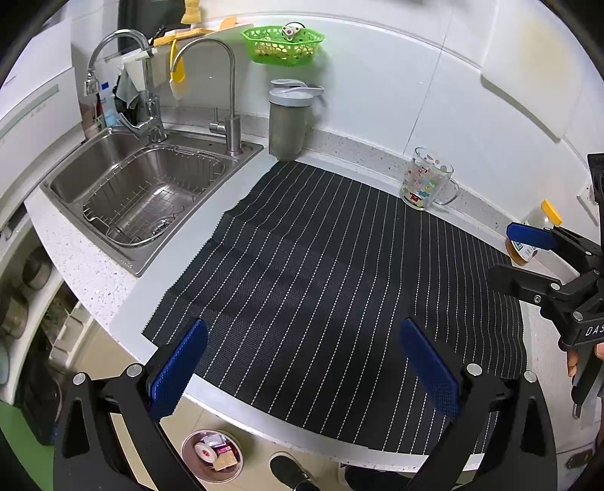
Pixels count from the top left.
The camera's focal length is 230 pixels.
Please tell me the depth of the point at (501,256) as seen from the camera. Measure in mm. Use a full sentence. The point at (501,256) has a depth from the camera of 404 mm.
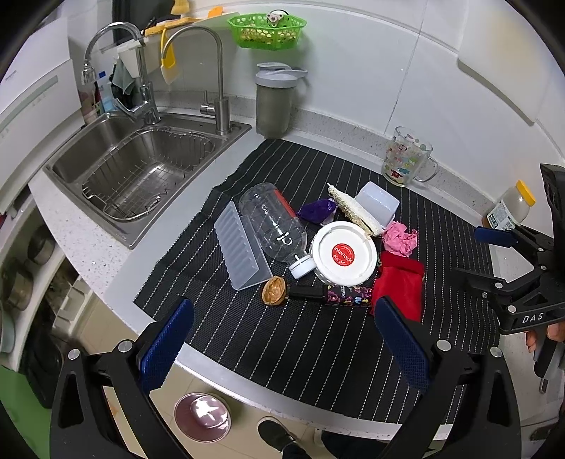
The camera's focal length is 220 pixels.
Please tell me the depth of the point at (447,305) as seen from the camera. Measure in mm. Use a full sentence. The point at (447,305) has a depth from the camera of 267 mm.
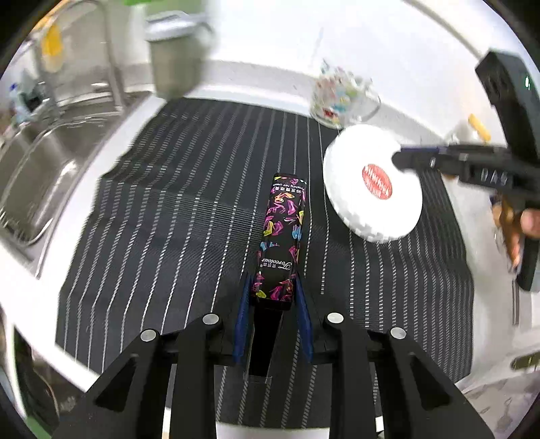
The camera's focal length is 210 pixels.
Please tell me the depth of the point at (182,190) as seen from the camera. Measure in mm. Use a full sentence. The point at (182,190) has a depth from the camera of 208 mm.
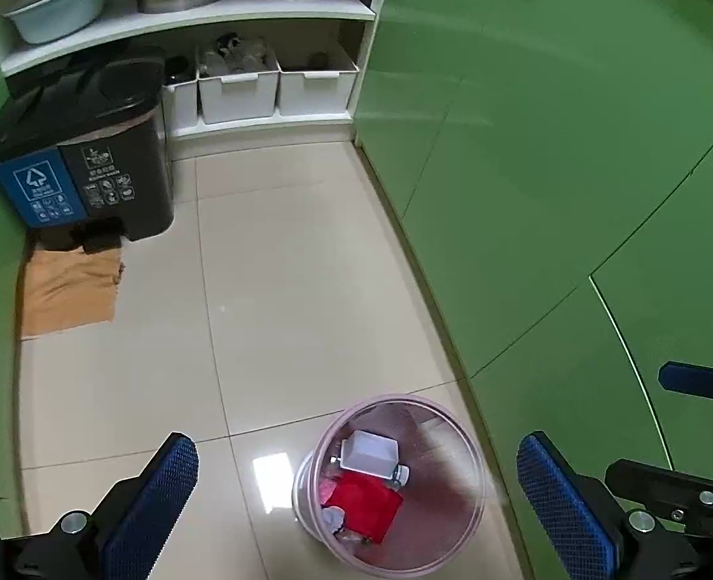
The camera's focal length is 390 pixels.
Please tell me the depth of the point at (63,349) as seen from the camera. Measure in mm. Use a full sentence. The point at (63,349) has a depth from the camera of 641 mm.
